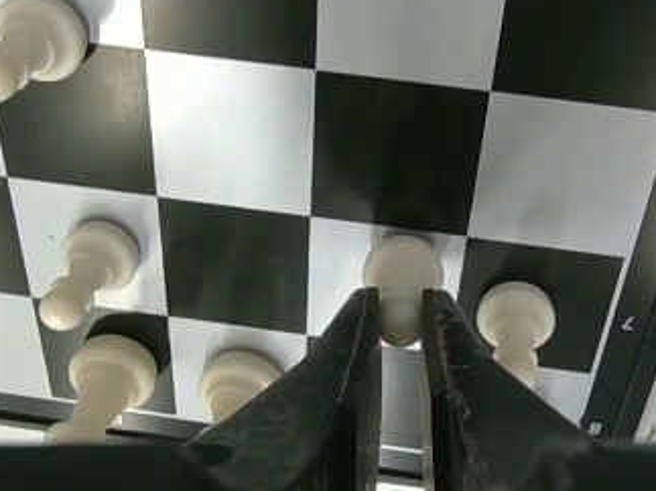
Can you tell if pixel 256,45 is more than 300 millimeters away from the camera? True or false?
false
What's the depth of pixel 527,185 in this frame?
Maybe 148 millimeters.
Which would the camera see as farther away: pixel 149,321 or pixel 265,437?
Looks like pixel 149,321.
